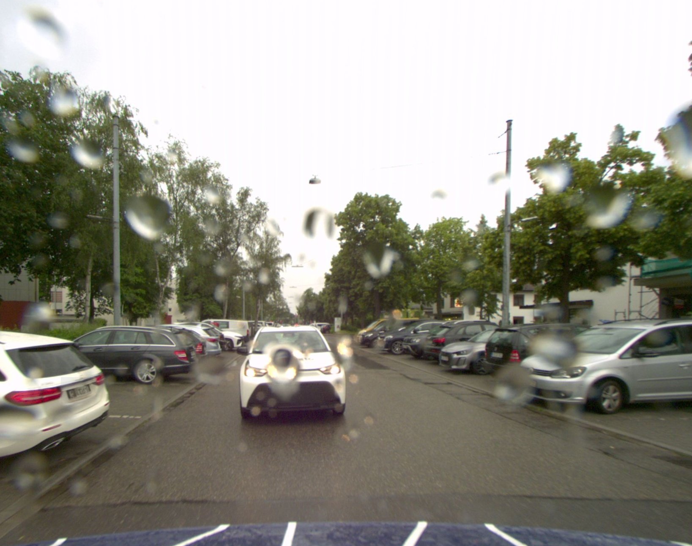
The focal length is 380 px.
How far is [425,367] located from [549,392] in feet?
24.8

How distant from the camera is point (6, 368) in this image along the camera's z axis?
3416 millimetres

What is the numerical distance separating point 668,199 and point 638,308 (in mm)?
19636

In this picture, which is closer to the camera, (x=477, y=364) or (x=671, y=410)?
(x=671, y=410)

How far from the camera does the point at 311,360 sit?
565 centimetres

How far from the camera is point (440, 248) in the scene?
38511mm

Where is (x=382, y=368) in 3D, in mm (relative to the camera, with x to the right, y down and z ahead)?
(1243, 3500, 13904)

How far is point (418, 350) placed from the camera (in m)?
16.5

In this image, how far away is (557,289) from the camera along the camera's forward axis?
23.1 metres

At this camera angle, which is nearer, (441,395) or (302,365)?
(302,365)

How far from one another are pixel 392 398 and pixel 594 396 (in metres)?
3.60

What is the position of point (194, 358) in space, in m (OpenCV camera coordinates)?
(-4.22, 2.35, 9.94)

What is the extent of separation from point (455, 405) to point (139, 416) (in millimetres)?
6343

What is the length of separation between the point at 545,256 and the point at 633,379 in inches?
554

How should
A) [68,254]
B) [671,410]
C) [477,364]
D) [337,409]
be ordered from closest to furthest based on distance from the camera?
1. [337,409]
2. [671,410]
3. [477,364]
4. [68,254]

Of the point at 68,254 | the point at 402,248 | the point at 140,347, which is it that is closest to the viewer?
the point at 140,347

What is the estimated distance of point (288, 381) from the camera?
543cm

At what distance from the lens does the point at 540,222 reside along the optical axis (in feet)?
68.6

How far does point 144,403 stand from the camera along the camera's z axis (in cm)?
735

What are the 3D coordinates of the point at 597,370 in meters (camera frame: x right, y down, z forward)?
(4.32, 1.76, 7.25)

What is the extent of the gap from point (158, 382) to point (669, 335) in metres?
10.6

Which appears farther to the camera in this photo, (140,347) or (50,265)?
(50,265)

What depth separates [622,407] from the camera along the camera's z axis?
712cm
